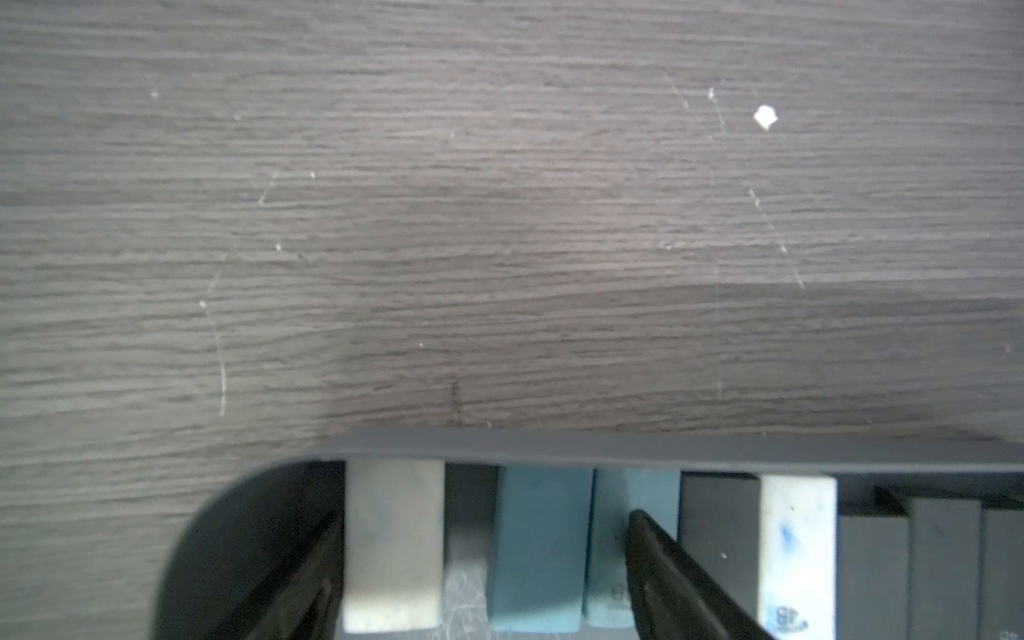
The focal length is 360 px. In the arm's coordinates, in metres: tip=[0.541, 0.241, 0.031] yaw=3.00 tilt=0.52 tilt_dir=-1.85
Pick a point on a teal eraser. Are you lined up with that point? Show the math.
Teal eraser: pixel (540, 549)
Where the gripper would land: (498, 526)
Error right in the image ≈ 0.011 m
Error up in the image ≈ -0.004 m
Image right, in the arm's axes = (cos(yaw), sin(yaw)) = (cos(3.00), sin(3.00)) = (-0.990, 0.141)
Image up, in the arm's axes = (-sin(yaw), cos(yaw)) = (-0.141, -0.990)
Move = error right · image right + error up · image up = 0.011 · (-0.990, 0.141) + (-0.004) · (-0.141, -0.990) = (-0.010, 0.006) m
New position = tip + move = (0.541, 0.241) + (-0.010, 0.006) = (0.531, 0.247) m
Distance to move = √((-0.010)² + 0.006²) = 0.012 m
Lined up (within 0.02 m)? 0.012 < 0.02, so yes
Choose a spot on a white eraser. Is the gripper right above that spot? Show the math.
White eraser: pixel (393, 543)
Where the gripper would land: (498, 526)
Error right in the image ≈ -0.025 m
Error up in the image ≈ 0.000 m
Image right, in the arm's axes = (cos(yaw), sin(yaw)) = (cos(3.00), sin(3.00)) = (-0.990, 0.141)
Image up, in the arm's axes = (-sin(yaw), cos(yaw)) = (-0.141, -0.990)
Move = error right · image right + error up · image up = -0.025 · (-0.990, 0.141) + 0.000 · (-0.141, -0.990) = (0.025, -0.004) m
New position = tip + move = (0.541, 0.241) + (0.025, -0.004) = (0.566, 0.237) m
Distance to move = √(0.025² + (-0.004)²) = 0.025 m
Lined up (within 0.02 m)? 0.025 ≥ 0.02, so no
